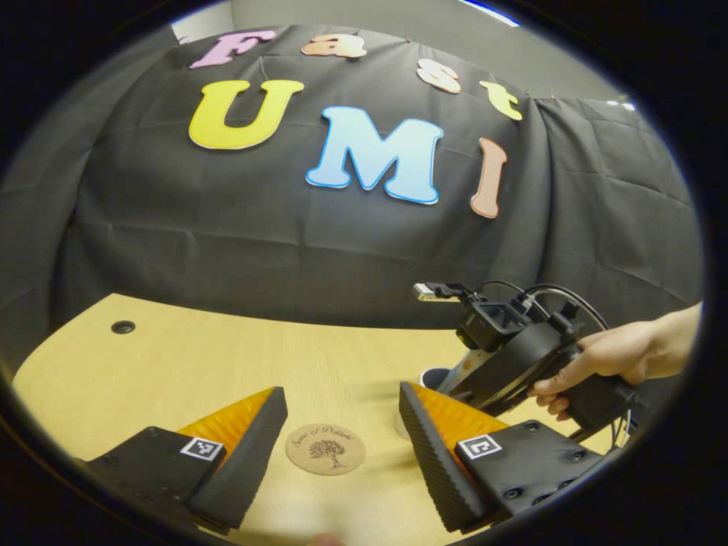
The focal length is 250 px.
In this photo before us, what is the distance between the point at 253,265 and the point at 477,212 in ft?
2.638

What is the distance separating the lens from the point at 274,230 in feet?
2.137

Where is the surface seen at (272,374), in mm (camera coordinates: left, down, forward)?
(162, 208, 380)

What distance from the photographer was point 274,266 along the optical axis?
674 millimetres

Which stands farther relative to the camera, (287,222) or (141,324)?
(287,222)

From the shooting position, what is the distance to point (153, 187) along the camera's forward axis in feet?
1.618

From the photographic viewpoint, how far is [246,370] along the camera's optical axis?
14.44 inches

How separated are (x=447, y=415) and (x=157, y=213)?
2.774 ft

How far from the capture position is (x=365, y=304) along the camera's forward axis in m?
0.787

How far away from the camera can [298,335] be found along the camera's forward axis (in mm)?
546

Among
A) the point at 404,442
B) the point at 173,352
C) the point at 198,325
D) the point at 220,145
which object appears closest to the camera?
the point at 404,442

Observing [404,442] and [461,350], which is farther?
[461,350]

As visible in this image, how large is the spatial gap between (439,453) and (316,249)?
2.218 ft

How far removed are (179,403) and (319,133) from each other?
32.26 inches

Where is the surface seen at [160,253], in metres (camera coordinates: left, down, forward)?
(0.625, -0.074, 0.553)

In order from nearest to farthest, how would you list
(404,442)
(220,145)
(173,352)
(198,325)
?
(404,442) → (173,352) → (198,325) → (220,145)

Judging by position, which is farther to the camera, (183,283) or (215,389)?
(183,283)

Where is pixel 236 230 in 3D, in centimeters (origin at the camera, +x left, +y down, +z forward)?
(36.2, -14.3, 61.9)

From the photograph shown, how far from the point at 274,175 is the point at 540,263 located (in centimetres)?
118.7

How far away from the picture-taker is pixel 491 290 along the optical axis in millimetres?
853

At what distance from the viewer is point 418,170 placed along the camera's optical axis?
731 mm

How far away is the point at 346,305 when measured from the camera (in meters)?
0.766

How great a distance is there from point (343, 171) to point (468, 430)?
2.413ft
